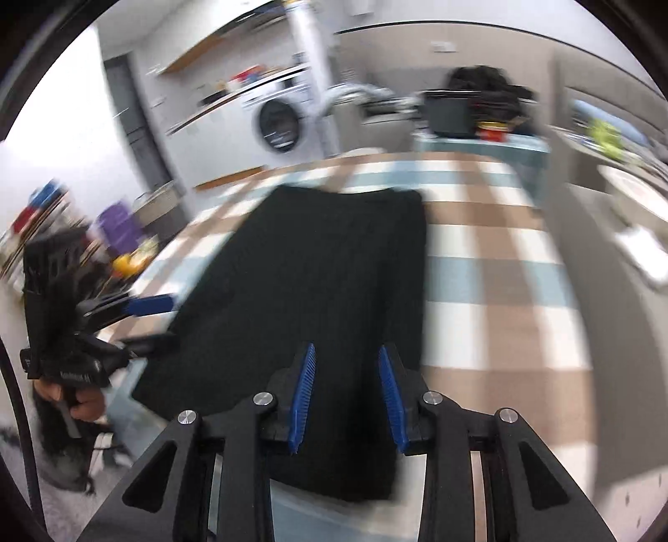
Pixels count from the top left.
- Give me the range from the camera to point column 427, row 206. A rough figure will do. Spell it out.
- thirty-five centimetres
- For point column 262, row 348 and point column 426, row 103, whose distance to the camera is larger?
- point column 426, row 103
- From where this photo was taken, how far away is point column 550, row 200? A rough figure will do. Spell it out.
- seventy-one centimetres
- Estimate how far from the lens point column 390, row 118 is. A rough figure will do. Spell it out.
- one hundred forty-nine centimetres
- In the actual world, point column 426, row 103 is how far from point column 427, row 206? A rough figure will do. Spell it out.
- ninety-six centimetres
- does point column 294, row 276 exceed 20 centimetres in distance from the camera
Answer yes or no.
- yes
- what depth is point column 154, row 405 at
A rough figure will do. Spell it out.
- nineteen centimetres
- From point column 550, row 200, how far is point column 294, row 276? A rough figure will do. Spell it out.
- one hundred two centimetres
